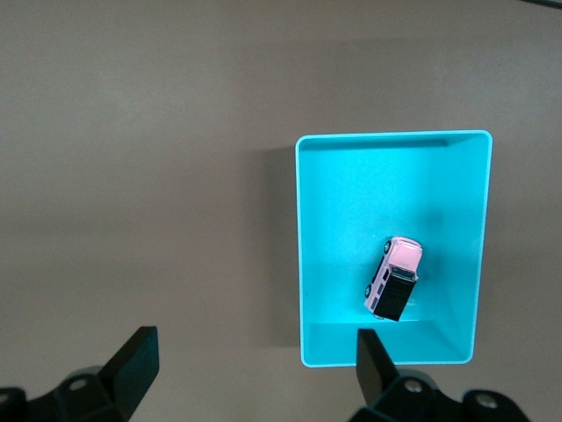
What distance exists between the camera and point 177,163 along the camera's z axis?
0.524 m

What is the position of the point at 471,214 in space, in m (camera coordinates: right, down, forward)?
(0.255, 0.002, 0.456)

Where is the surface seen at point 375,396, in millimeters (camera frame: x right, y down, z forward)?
(33, 65, 118)

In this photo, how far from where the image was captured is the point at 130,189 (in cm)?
53.3

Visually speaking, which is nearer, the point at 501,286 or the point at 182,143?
the point at 182,143

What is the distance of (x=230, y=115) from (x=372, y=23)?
0.797 feet

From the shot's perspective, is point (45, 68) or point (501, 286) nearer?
point (45, 68)

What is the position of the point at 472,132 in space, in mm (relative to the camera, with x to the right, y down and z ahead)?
(233, -98, 414)

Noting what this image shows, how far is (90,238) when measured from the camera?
54.9 centimetres

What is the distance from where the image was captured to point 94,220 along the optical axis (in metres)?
0.543

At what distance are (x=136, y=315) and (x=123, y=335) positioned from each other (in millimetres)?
47

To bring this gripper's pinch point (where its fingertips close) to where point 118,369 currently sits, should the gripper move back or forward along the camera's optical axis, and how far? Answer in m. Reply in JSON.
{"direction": "back", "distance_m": 0.049}

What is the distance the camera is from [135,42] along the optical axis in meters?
0.489

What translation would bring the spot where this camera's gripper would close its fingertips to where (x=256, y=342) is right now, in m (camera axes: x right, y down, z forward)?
(-0.034, 0.164, 0.421)

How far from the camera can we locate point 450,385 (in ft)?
1.965

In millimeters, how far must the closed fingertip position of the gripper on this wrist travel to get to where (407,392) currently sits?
79

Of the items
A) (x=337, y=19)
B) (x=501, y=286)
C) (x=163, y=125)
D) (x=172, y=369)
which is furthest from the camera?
(x=172, y=369)

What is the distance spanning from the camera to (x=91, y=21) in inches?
19.04

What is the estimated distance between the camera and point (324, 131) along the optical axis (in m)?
0.512

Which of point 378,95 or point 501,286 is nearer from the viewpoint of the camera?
point 378,95

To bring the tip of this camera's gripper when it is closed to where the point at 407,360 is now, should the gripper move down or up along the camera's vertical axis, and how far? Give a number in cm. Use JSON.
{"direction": "down", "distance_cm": 15.0}

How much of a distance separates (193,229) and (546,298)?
0.596 metres

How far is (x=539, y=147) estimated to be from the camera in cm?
51.4

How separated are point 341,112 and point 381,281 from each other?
10.33 inches

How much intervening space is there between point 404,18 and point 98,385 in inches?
21.64

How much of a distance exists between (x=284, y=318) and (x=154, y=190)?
30.0 centimetres

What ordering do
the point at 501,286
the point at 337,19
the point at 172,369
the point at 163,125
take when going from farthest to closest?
the point at 172,369
the point at 501,286
the point at 163,125
the point at 337,19
